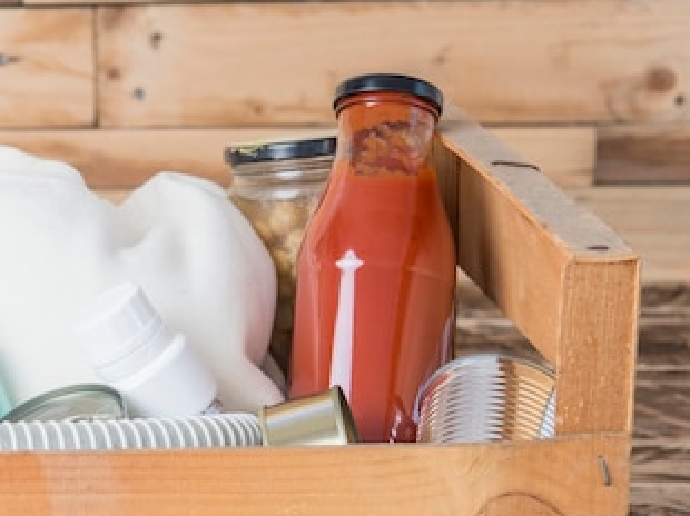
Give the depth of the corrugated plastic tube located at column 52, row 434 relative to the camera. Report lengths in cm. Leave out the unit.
113.8
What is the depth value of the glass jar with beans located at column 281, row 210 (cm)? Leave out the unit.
136.2
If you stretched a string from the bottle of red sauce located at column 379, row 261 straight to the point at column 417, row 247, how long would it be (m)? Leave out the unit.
0.018
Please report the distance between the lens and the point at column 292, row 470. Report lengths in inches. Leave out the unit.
43.4
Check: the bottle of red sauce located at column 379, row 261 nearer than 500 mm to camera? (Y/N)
N.
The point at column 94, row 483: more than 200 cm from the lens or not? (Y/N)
N.
